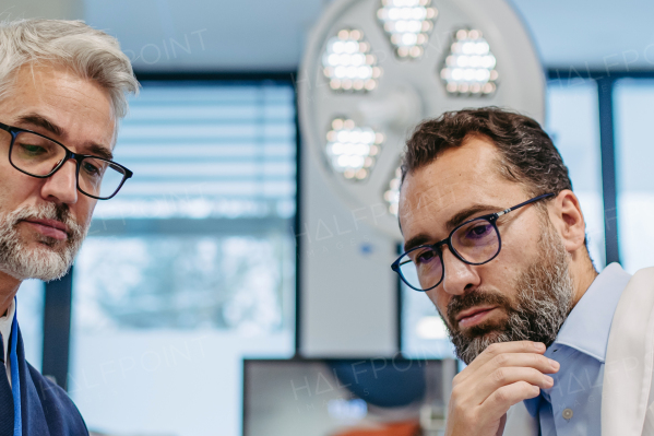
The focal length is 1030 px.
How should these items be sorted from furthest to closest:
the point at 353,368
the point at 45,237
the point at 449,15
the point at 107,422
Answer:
the point at 107,422 → the point at 353,368 → the point at 449,15 → the point at 45,237

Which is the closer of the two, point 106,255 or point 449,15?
point 449,15

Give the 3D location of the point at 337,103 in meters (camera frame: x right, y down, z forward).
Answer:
(0.02, -0.24, 2.20)

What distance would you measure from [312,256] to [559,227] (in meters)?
3.08

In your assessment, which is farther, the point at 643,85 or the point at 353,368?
the point at 643,85

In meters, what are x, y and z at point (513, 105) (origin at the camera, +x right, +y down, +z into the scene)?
(0.36, -0.22, 2.06)

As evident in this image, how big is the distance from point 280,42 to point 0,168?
11.8ft

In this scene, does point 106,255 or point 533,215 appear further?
point 106,255

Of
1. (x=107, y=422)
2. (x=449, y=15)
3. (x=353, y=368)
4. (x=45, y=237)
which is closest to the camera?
(x=45, y=237)

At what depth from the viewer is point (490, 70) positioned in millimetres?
2094

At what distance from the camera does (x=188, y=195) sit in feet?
16.4

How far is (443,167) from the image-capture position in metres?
1.71

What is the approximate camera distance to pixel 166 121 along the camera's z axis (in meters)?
5.10

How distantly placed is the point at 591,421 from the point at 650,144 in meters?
3.93

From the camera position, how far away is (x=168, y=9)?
4638 millimetres

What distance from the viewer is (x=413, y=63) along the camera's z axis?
218cm

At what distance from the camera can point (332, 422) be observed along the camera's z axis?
3584 mm

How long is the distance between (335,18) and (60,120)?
0.90 m

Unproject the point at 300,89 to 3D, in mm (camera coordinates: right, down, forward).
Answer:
(-59, -278, 2275)

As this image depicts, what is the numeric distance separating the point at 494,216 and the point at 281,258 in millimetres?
3280

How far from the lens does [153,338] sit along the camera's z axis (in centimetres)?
477

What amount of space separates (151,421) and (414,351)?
4.12ft

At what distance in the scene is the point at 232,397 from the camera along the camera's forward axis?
4.69 metres
